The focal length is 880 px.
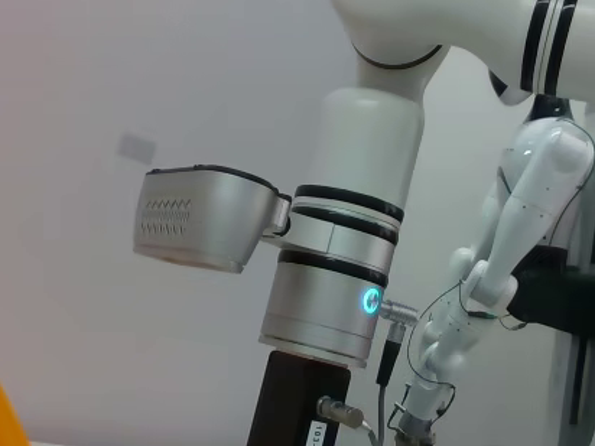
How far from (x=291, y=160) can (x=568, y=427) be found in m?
1.359

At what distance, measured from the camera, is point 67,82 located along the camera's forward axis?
76.8 cm

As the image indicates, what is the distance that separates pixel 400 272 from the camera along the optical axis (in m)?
2.546

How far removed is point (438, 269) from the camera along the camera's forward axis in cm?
254.5

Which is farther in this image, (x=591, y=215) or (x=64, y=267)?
(x=591, y=215)

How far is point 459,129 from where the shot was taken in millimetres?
2524

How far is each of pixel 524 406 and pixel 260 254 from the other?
6.551 feet

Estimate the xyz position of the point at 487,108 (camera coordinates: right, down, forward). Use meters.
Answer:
(0.539, -0.324, 2.517)

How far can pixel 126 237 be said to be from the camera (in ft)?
2.524

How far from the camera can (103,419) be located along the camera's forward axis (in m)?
0.778

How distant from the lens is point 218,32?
75.9 centimetres

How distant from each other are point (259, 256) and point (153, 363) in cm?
13.3

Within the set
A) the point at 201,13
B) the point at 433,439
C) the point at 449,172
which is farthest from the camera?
the point at 449,172

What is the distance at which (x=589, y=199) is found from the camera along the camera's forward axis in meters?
1.890

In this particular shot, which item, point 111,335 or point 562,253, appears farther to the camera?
point 562,253

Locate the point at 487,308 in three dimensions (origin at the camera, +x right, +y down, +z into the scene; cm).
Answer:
(39.2, 17.6, 180.4)

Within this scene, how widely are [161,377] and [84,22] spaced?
313 mm

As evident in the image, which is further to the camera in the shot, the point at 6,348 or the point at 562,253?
the point at 562,253

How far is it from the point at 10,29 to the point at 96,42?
0.074 meters

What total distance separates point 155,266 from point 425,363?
1.175 m

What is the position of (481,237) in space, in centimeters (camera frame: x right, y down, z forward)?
(39.9, 3.1, 190.3)

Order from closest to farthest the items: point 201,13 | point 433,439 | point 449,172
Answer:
point 201,13, point 433,439, point 449,172

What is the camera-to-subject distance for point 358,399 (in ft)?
8.420
